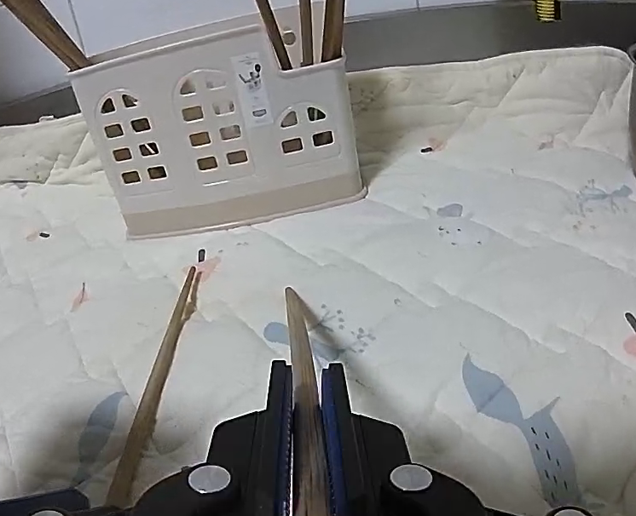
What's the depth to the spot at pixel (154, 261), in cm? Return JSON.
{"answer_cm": 36.8}
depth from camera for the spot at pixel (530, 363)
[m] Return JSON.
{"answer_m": 0.229}
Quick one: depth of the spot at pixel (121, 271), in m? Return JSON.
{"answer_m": 0.365}
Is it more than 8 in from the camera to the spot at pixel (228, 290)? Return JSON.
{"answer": true}
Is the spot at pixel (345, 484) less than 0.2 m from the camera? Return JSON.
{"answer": true}
